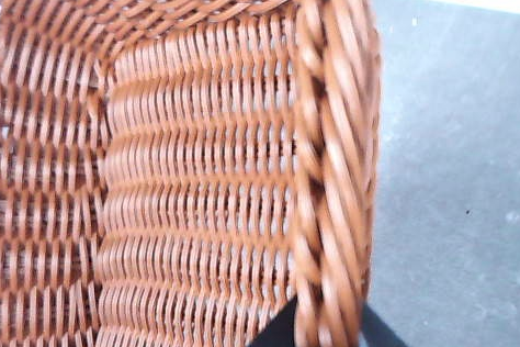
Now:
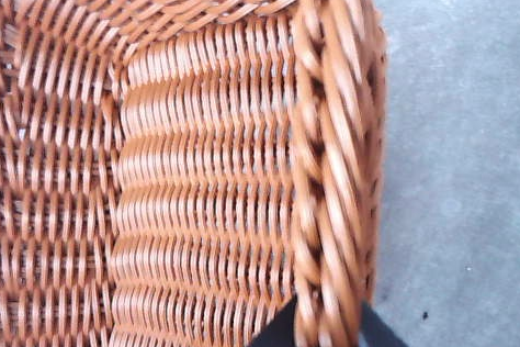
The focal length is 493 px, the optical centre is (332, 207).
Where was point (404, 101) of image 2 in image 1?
hidden
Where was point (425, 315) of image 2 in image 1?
out of view
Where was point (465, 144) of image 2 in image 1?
hidden
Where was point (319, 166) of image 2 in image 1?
moved
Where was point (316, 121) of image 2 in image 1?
moved
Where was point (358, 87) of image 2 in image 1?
moved
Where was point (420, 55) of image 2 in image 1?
hidden
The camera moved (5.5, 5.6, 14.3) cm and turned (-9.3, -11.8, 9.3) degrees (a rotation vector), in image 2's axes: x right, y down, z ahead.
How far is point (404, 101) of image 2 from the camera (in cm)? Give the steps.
Match in image 1: hidden, so can't triangulate
Depth ~ 30.2 cm
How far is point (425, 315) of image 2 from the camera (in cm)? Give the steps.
Match in image 1: out of view, so can't triangulate
Depth ~ 25.4 cm
